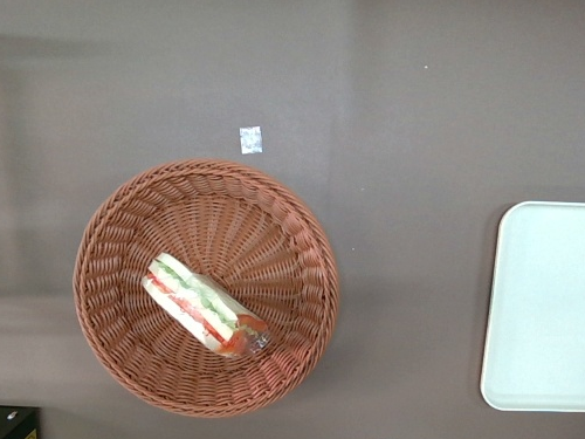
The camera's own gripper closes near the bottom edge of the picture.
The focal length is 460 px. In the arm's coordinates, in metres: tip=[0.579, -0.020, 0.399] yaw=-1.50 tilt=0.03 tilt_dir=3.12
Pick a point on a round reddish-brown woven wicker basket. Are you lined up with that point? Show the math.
Round reddish-brown woven wicker basket: pixel (118, 219)
Going straight down, the gripper lands at: (261, 264)
Gap right in the image ≈ -0.155 m
Gap up in the image ≈ 0.057 m
Image right, in the arm's axes = (cos(yaw), sin(yaw)) = (cos(-1.50), sin(-1.50)) = (0.071, -0.997)
Image up, in the arm's axes = (-sin(yaw), cos(yaw)) = (0.997, 0.071)
Move = gap right × image right + gap up × image up = -0.155 × (0.071, -0.997) + 0.057 × (0.997, 0.071) = (0.046, 0.159) m
Target = tip + move = (0.579, -0.020) + (0.046, 0.159) = (0.625, 0.139) m
Length of the move = √(0.046² + 0.159²) = 0.166 m
Lined up (within 0.02 m)? 0.166 ≥ 0.02, so no
